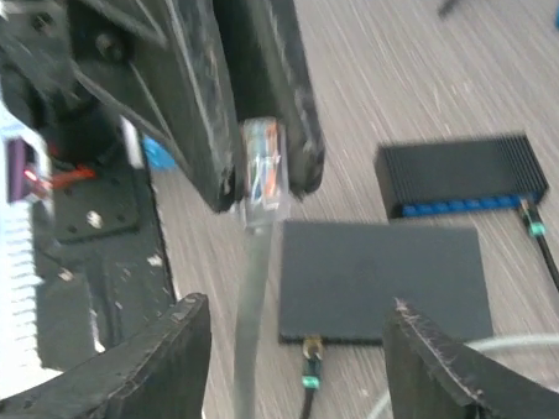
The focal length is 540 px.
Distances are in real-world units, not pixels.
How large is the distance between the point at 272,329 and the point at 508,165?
0.823 feet

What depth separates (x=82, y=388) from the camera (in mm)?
83

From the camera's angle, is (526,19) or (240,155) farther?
(526,19)

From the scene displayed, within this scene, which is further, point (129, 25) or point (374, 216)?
point (374, 216)

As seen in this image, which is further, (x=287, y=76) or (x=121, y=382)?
(x=287, y=76)

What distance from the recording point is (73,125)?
17.29 inches

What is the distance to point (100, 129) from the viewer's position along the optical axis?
46.2cm

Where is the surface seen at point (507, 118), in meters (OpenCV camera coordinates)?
(0.228, -0.091, 0.528)

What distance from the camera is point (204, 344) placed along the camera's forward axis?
141mm

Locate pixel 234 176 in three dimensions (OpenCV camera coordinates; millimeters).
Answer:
(-9, -7, 111)

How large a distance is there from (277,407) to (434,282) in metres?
0.149

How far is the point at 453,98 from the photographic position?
0.545 metres

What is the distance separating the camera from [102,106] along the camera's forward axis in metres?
0.452

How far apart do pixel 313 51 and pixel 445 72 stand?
0.142m

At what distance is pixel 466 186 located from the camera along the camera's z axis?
17.70 inches

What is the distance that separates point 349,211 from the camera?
46.6 centimetres

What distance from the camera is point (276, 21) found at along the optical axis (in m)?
0.117

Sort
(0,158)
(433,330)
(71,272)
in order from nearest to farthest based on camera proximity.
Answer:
(433,330), (71,272), (0,158)

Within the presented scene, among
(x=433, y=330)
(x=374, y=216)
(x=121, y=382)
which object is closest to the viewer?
(x=121, y=382)

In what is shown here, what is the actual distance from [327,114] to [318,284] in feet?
0.660

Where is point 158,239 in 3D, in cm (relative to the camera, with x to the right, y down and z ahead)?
(-10.0, 2.5, 45.2)

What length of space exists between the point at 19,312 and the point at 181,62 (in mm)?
366

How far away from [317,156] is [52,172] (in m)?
0.420
